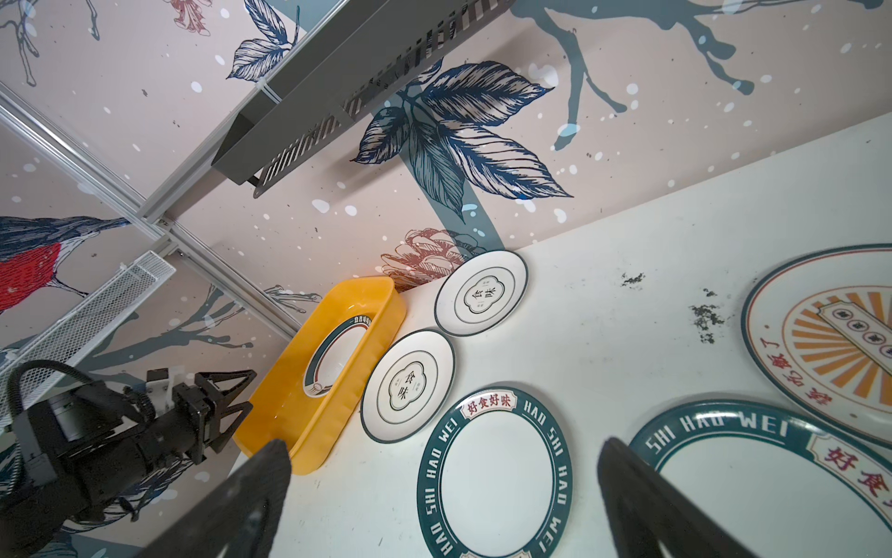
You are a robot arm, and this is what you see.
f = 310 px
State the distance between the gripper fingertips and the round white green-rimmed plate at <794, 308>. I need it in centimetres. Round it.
about 39 cm
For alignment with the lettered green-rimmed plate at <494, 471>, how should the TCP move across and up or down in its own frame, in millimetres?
58 mm right and 253 mm down
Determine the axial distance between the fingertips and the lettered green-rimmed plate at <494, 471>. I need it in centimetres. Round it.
about 16 cm
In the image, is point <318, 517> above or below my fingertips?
below
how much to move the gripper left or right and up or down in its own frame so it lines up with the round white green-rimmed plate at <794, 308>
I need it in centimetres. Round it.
33 cm right and 7 cm down
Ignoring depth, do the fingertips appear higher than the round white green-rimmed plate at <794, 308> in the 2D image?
no
